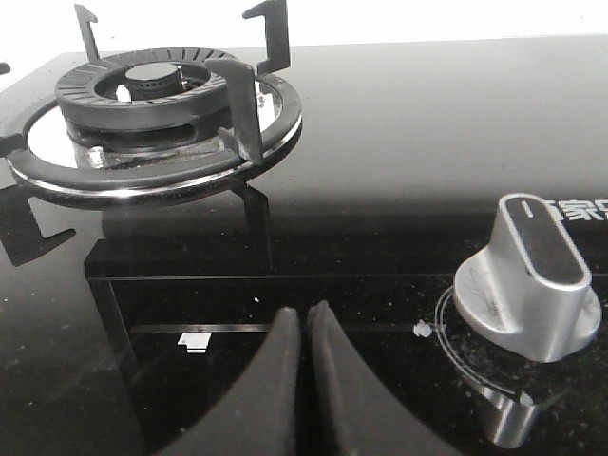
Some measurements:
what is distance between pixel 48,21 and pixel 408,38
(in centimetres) 41.5 centimetres
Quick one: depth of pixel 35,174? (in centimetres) I'd say 26.1 centimetres.
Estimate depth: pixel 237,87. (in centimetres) Approximately 23.0 centimetres.
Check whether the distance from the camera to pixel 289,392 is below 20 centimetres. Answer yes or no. yes
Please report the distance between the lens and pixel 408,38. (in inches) The depth is 22.1 inches.
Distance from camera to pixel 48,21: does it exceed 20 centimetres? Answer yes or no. yes
